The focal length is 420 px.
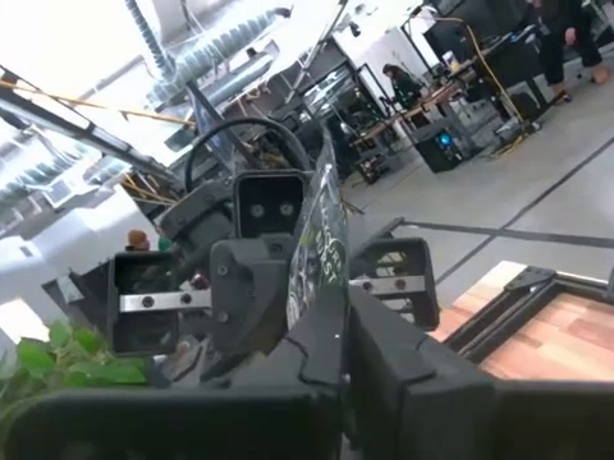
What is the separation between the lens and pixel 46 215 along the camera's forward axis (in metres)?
4.374

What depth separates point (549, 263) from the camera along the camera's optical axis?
2.213 meters

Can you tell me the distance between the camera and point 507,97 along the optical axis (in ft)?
14.523

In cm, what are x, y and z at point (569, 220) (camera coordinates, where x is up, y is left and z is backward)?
(5.7, -156.6, -245.5)

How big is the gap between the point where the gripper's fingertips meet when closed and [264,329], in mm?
86

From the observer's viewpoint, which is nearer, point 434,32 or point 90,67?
point 90,67

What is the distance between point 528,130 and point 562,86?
693 millimetres

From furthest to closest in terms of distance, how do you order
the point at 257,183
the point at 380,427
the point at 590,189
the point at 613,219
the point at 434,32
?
the point at 434,32 → the point at 590,189 → the point at 613,219 → the point at 257,183 → the point at 380,427

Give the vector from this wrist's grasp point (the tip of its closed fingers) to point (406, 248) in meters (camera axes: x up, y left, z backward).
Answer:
(0.008, -0.051, -0.147)

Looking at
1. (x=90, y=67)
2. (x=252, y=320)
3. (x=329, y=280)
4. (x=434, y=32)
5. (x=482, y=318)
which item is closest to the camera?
(x=329, y=280)

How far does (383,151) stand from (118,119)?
3.140 metres

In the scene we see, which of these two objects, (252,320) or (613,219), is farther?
(613,219)

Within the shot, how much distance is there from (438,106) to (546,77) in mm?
1120

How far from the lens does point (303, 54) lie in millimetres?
5112

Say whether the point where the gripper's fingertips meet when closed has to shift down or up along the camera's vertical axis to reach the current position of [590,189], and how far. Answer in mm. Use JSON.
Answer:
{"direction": "up", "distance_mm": 275}

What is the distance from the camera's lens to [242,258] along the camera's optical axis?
20.5 centimetres

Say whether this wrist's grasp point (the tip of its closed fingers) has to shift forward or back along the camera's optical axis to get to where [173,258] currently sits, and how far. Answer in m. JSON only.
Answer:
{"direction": "forward", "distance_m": 0.131}

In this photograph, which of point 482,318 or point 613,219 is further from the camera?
point 613,219

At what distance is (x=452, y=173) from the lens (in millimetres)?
4940

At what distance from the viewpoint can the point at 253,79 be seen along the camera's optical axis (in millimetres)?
5098

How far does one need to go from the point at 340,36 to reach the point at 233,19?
53.91 inches

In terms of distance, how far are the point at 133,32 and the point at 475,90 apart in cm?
354.7

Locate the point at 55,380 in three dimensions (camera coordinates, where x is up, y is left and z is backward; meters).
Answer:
(-0.146, 0.245, -0.399)

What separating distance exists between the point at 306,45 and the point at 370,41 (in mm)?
775

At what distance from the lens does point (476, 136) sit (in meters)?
4.830

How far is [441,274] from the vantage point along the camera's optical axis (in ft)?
9.436

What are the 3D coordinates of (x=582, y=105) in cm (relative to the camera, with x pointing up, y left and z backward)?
(122.5, -270.6, -404.4)
